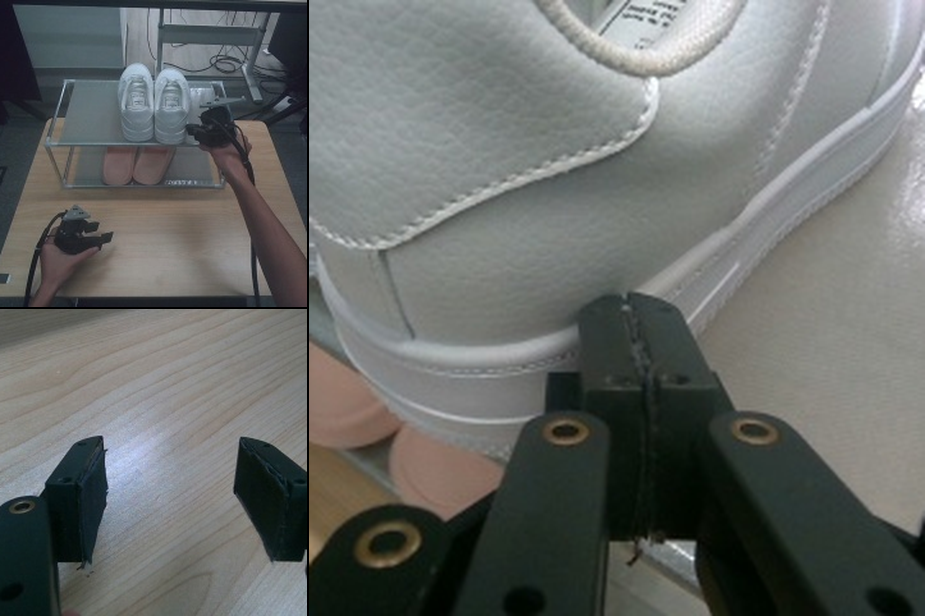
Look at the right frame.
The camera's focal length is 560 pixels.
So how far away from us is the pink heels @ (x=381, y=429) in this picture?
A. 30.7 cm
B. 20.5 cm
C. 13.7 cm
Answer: A
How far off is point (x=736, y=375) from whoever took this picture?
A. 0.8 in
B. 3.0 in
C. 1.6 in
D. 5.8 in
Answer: D
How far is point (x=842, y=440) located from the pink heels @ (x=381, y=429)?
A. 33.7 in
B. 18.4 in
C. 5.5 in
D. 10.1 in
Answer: D
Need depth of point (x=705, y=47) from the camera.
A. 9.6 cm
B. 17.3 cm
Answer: A
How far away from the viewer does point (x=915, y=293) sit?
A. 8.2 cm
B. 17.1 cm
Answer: B
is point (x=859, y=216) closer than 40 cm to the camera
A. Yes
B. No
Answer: A
